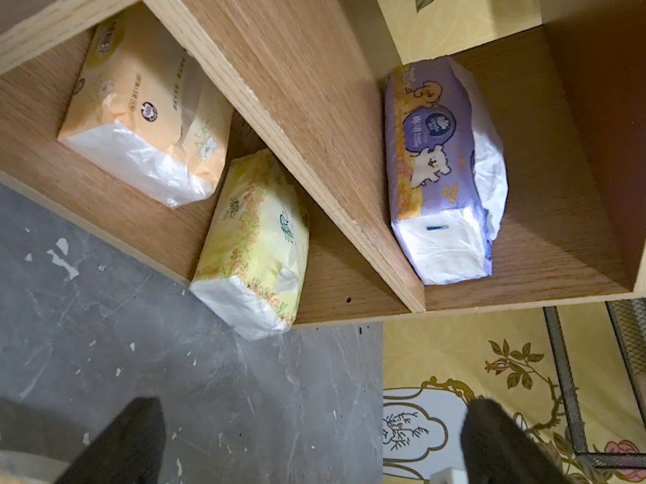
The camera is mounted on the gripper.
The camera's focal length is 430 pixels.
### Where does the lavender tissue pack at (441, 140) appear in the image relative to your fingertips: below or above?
The lavender tissue pack at (441, 140) appears above the fingertips in the image.

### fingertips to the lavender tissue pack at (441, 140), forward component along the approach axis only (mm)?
Looks like 212 millimeters.

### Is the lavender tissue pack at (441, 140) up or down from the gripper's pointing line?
Go down.

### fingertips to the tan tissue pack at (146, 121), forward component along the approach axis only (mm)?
Looks like 177 millimeters.

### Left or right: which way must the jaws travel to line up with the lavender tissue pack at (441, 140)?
Right for the lavender tissue pack at (441, 140).

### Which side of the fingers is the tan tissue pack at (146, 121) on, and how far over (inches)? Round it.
My estimate is 4 inches to the left.

